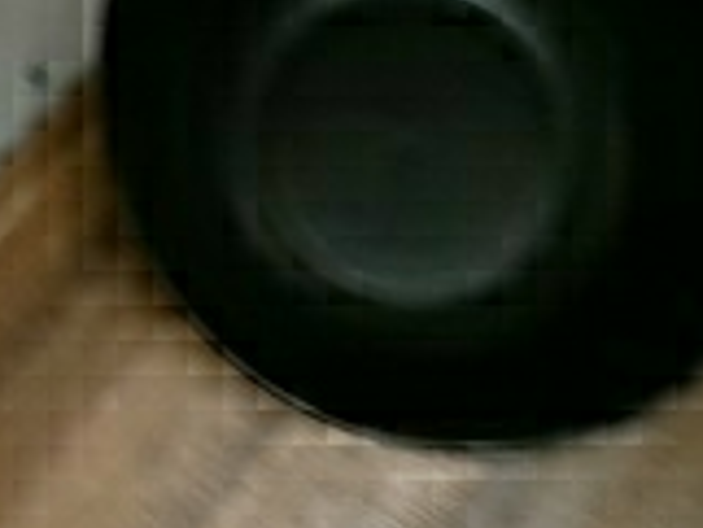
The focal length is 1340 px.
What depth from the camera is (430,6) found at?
38.7 cm

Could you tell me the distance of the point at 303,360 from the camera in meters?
0.34

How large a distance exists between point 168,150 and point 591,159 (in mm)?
119

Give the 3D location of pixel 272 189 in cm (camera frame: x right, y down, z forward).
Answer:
(-2.2, -2.1, 37.4)

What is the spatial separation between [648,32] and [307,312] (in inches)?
4.62

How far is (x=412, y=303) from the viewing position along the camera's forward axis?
14.77 inches

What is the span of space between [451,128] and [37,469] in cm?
14.9

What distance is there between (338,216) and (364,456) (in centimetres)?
6.6

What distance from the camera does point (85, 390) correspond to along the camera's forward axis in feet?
1.20

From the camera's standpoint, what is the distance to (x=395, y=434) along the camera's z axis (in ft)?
1.02

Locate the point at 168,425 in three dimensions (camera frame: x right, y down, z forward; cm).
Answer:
(-5.0, 4.4, 36.6)

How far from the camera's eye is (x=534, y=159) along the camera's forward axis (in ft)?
1.27

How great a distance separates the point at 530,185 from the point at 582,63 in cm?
3.7

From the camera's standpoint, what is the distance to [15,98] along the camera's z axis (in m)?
0.39

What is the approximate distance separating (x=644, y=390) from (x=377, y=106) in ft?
0.36

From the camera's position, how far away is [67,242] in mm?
370

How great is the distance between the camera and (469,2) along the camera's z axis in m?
0.39

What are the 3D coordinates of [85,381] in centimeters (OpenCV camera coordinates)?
(-7.3, 3.3, 36.5)
